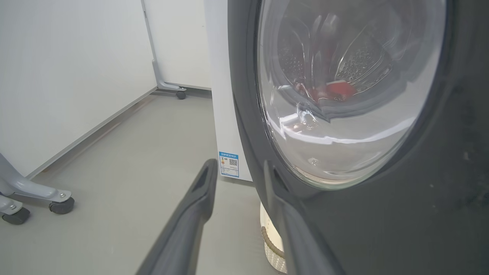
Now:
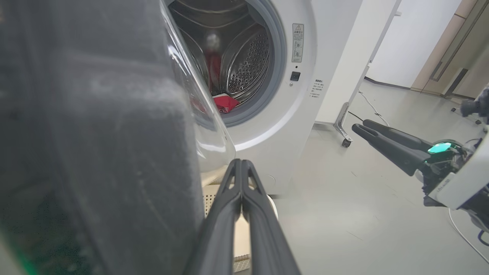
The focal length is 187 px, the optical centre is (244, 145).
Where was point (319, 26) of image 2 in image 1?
out of view
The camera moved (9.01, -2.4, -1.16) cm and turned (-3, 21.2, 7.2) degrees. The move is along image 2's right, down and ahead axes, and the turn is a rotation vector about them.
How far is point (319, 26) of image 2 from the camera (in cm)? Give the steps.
Same point in image 1: out of view, so can't triangulate
Depth by eye: about 37.1 cm
